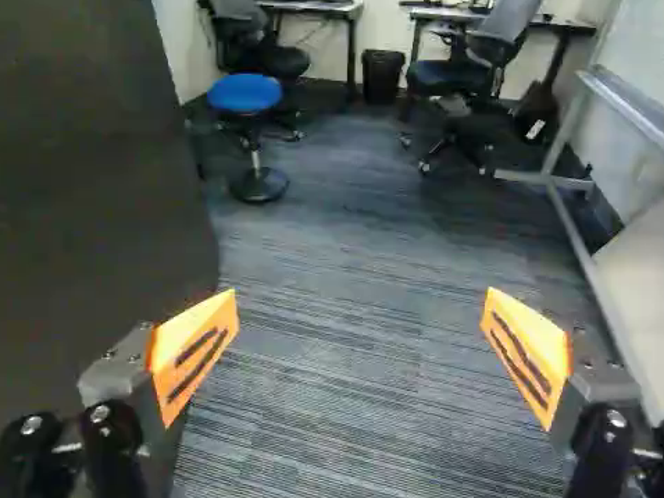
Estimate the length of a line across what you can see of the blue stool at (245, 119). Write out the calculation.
Actual size ≈ 60.8 cm
Edge pixels: (242, 73), (252, 202)
Size in the image = √((252 - 242)² + (202 - 73)²) = 129 px
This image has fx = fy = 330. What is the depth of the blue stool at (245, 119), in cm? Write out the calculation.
Depth = focal length × actual size / size in the image = 330 × 60.8 / 129 = 155.5 cm
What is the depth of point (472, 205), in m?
1.807
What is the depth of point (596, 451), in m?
0.094
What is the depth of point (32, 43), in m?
0.449
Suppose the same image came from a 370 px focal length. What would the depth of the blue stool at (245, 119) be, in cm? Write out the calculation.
Depth = focal length × actual size / size in the image = 370 × 60.8 / 129 = 174.4 cm
